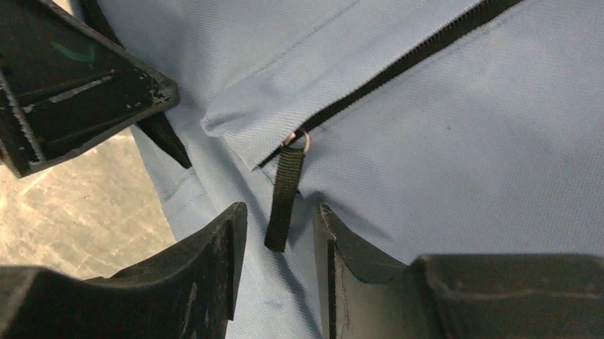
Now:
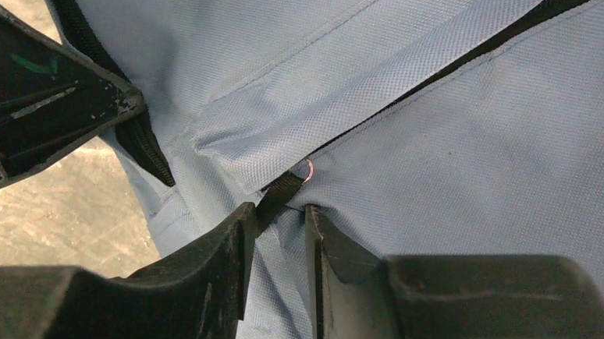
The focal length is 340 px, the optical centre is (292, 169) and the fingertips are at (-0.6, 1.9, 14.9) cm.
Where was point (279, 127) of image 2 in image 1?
[280, 103]
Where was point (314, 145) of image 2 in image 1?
[309, 114]
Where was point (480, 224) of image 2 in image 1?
[484, 200]
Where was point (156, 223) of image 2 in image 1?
[171, 205]
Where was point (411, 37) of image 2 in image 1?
[407, 13]
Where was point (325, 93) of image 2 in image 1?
[324, 71]
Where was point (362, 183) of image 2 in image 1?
[361, 160]
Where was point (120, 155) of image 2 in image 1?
[147, 139]
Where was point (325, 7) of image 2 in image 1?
out of view
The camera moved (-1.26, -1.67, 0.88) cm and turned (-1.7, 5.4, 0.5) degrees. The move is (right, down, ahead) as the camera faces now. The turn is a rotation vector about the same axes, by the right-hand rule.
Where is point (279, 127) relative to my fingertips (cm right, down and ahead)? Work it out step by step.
Same point in image 1: (280, 103)
Lens distortion: small
Without the rotation = (280, 103) rotated by (1.7, -5.4, -0.5) degrees = (247, 92)
Parallax in y = 92 − 127 = -35 px
Pixels from centre = 92 − 169 = -77 px
Depth = (focal length × move down − pixels from centre × move ahead) ÷ parallax = (340 × (-1.67) − (-77) × 0.88) ÷ (-35) = (-567.8 − (-67.76)) ÷ (-35) = -500.04 ÷ (-35) = 14.3 cm
Right of the camera = (x − centre x) × depth ÷ focal length = (279 − 292) × 14.3 ÷ 340 = -0.5 cm
Down from the camera = (y − centre y) × depth ÷ focal length = (127 − 169) × 14.3 ÷ 340 = -1.8 cm
Offset = (right, down, depth) − fingertips = (-0.5, -1.8, 14.3) − (-0.6, 1.9, 14.9) = (0.1, -3.7, -0.6) cm
Between the fingers? no
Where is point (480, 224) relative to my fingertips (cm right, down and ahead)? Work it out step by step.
Same point in image 1: (484, 200)
Lens distortion: small
Without the rotation = (484, 200) rotated by (1.7, -5.4, -0.5) degrees = (444, 187)
Parallax in y = 187 − 224 = -37 px
Pixels from centre = 187 − 169 = 18 px
Depth = (focal length × move down − pixels from centre × move ahead) ÷ parallax = (340 × (-1.67) − 18 × 0.88) ÷ (-37) = (-567.8 − 15.84) ÷ (-37) = -583.64 ÷ (-37) = 15.8 cm
Right of the camera = (x − centre x) × depth ÷ focal length = (480 − 292) × 15.8 ÷ 340 = 8.7 cm
Down from the camera = (y − centre y) × depth ÷ focal length = (224 − 169) × 15.8 ÷ 340 = 2.6 cm
Offset = (right, down, depth) − fingertips = (8.7, 2.6, 15.8) − (-0.6, 1.9, 14.9) = (9.3, 0.7, 0.9) cm
Between the fingers? no
